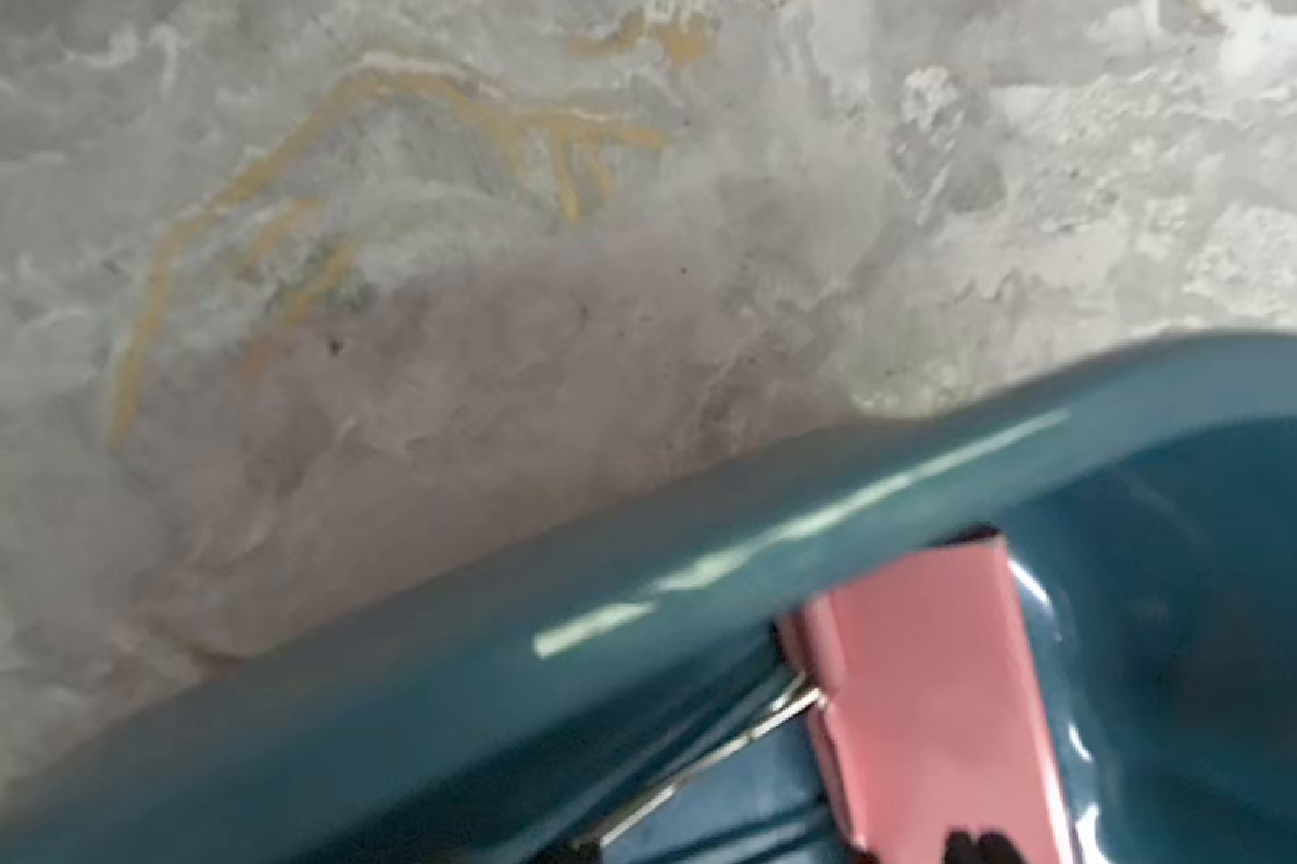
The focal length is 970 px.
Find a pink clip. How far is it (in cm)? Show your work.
Location: (925, 707)
Edges: (831, 799), (1050, 731)
Size in the image = √((1050 − 831)² + (799 − 731)²) = 229 px
Physical size ≈ 2.7 cm
Depth = focal length × physical size / size in the image = 970 × 2.7 / 229 = 11.4 cm
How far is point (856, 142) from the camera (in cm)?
12.4
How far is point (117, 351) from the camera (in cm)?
9.3
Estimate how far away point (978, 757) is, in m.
0.112
